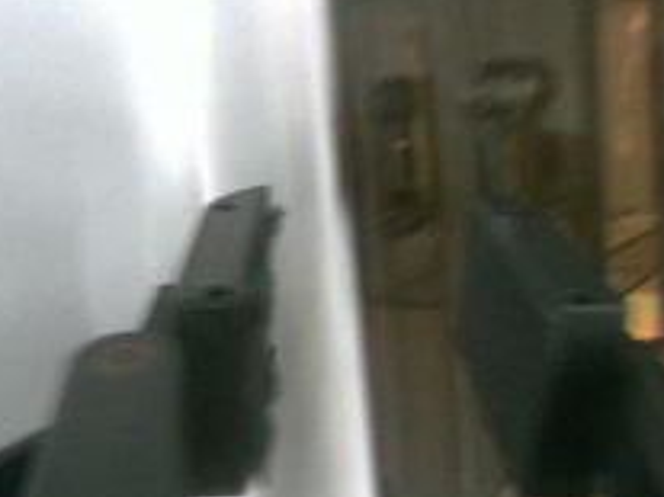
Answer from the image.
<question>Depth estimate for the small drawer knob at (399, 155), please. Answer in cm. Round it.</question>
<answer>16</answer>
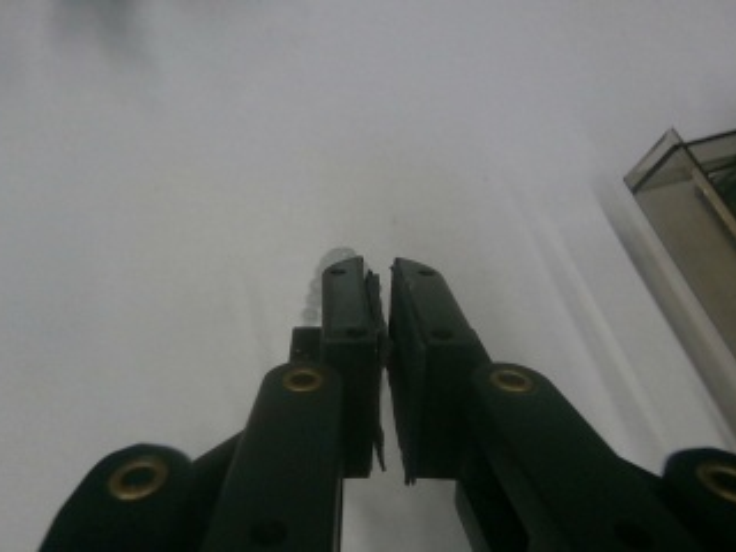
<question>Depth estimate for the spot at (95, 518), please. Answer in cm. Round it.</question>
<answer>5</answer>
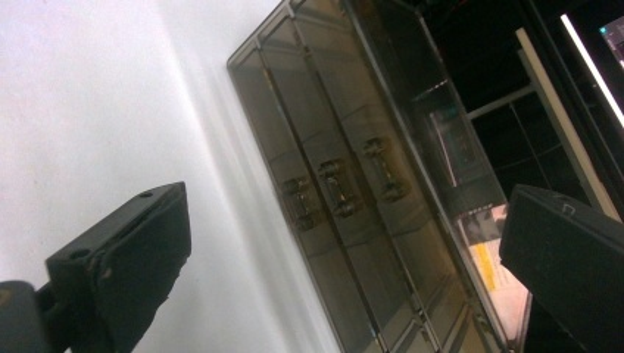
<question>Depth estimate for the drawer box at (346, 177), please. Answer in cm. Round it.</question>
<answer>19</answer>
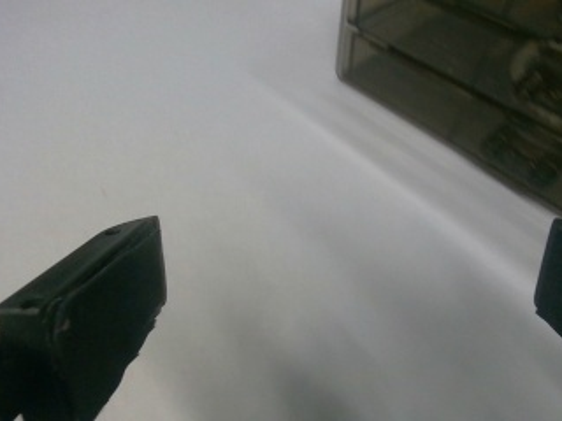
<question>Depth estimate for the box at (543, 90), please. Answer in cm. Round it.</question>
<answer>15</answer>
